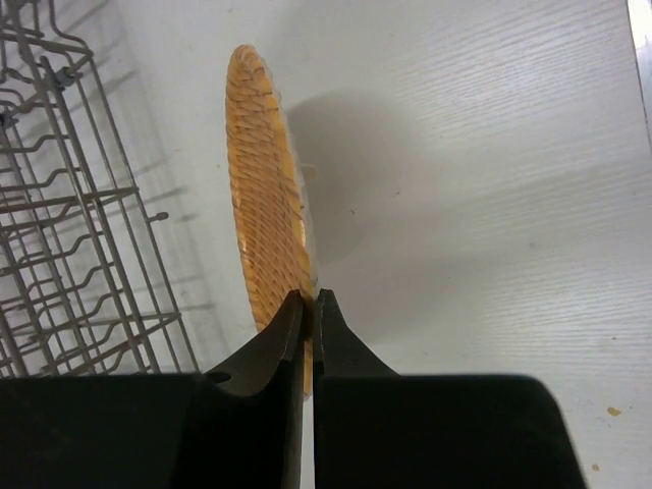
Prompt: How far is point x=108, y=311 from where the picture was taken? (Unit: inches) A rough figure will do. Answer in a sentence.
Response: The camera is separated from point x=108, y=311 by 17 inches.

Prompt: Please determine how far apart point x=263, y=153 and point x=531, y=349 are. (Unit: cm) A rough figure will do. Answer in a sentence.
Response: The distance from point x=263, y=153 to point x=531, y=349 is 21 centimeters.

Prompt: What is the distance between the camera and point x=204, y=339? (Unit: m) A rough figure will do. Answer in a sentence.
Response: From the viewpoint of this photo, point x=204, y=339 is 0.39 meters away.

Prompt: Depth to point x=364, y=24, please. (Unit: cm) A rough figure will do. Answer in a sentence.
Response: In this image, the depth of point x=364, y=24 is roughly 26 centimeters.

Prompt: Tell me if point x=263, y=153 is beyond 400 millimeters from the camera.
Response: no

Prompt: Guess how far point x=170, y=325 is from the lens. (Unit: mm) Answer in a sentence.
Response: The depth of point x=170, y=325 is 410 millimeters.

